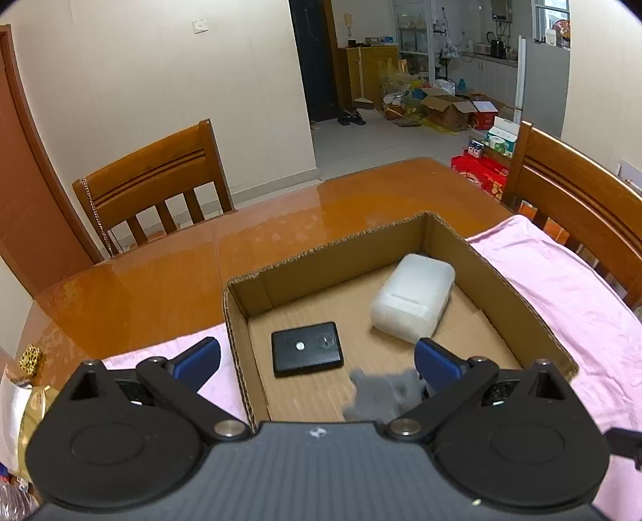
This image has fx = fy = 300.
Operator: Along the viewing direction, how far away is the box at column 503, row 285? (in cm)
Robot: The distance from the camera to the box at column 503, row 285 is 24.2 centimeters.
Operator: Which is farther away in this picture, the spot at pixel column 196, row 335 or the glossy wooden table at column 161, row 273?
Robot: When the spot at pixel column 196, row 335 and the glossy wooden table at column 161, row 273 are compared by camera distance, the farther is the glossy wooden table at column 161, row 273.
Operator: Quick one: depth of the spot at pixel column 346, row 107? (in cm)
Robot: The spot at pixel column 346, row 107 sits 336.9 centimeters from the camera.
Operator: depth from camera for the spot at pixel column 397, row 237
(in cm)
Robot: Relative to the camera, the spot at pixel column 397, row 237 sits at a depth of 34.0 centimeters.
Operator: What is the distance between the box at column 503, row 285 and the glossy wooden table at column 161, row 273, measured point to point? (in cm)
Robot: distance from the box at column 503, row 285 to the glossy wooden table at column 161, row 273 is roughly 46.5 centimeters
